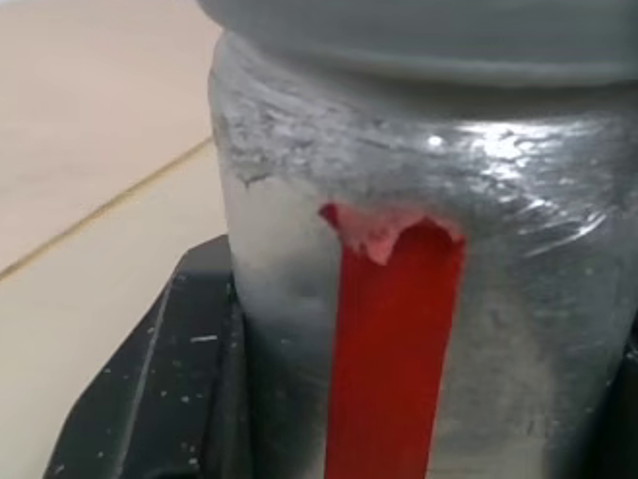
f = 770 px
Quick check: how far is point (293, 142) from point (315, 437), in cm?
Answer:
Roughly 2.9 cm in a straight line.
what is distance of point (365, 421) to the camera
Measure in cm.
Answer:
It's roughly 6.5 cm from the lens.
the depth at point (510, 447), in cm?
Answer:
Looks like 6.8 cm.
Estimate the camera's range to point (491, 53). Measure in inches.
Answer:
Maybe 2.1 in.
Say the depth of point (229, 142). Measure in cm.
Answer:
It's 6.5 cm away.
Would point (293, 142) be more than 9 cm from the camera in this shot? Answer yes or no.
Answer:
no
